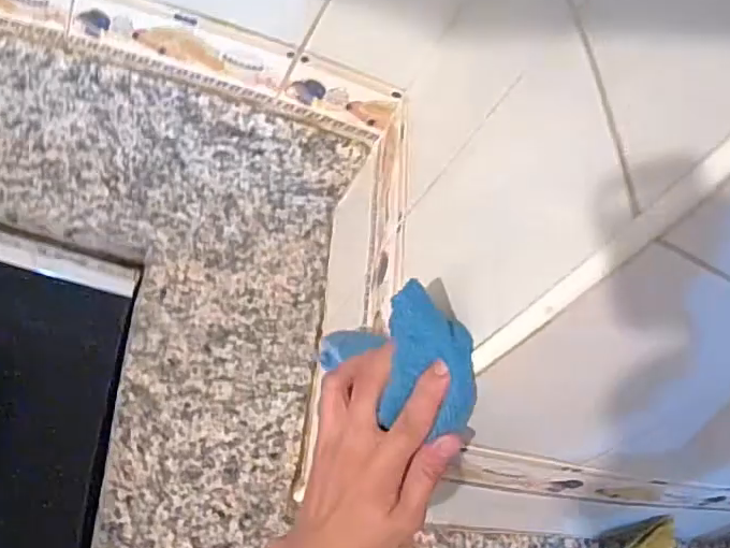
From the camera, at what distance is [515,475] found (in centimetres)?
44.7

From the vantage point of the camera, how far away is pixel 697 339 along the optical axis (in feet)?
0.97

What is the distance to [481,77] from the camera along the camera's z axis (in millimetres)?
488

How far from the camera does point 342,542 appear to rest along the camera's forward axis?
0.35 m

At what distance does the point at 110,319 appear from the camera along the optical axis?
0.55 metres

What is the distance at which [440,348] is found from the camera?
1.078ft

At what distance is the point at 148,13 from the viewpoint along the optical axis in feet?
1.66
